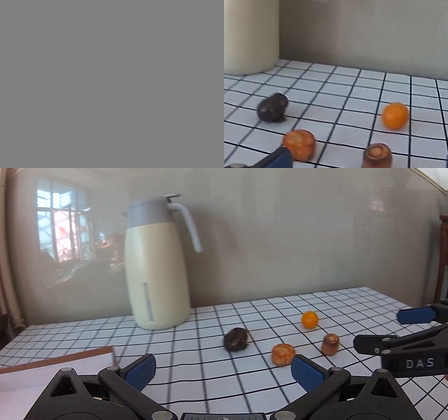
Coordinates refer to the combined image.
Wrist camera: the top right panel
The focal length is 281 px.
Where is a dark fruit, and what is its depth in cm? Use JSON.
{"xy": [271, 107], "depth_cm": 32.4}
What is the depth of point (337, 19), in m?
0.531
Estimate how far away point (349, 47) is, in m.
0.550
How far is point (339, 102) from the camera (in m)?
0.401
